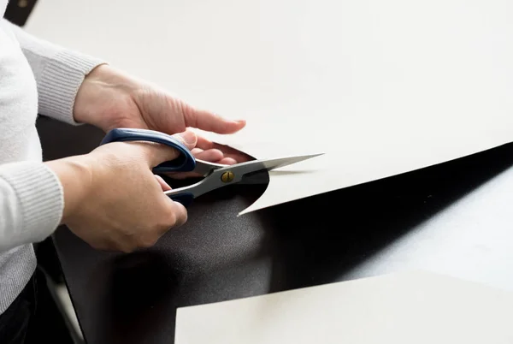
Looking through the camera, the scissors is about eighty-five centimetres away.
Measured from the camera, the farther of the spot at pixel column 93, row 4 and the spot at pixel column 264, row 164 is the spot at pixel column 93, row 4.
Looking through the camera, the spot at pixel column 404, row 281 is about seventy-five centimetres away.
The spot at pixel column 401, row 274 has a depth from the camera of seventy-six centimetres.
Measured in 3D, the distance from the scissors seen at column 197, row 166 to the spot at pixel column 404, row 281 is twenty-two centimetres.
